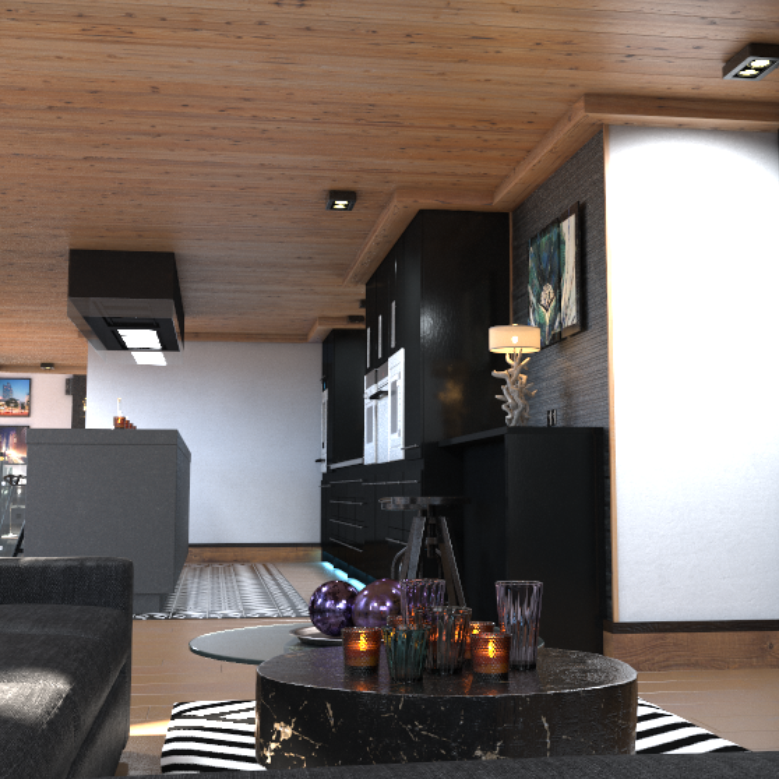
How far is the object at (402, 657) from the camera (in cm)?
228.7
